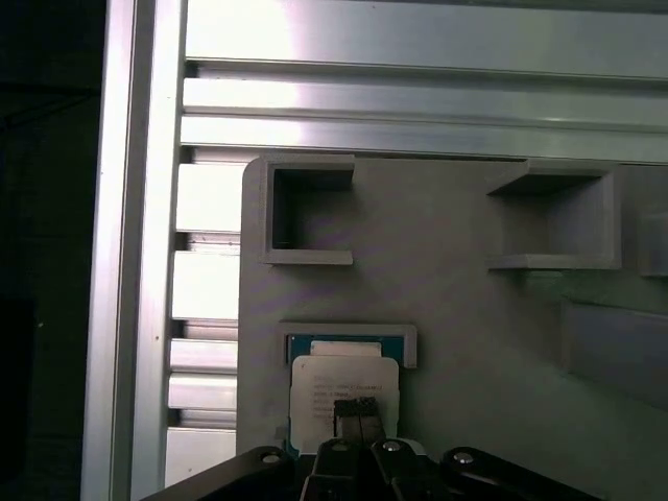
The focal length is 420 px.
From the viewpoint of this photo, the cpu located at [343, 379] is 0.165 m away.
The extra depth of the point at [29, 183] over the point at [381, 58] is 0.845 m.
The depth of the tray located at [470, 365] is 0.181 m.
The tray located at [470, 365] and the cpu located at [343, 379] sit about 0.058 m from each other.
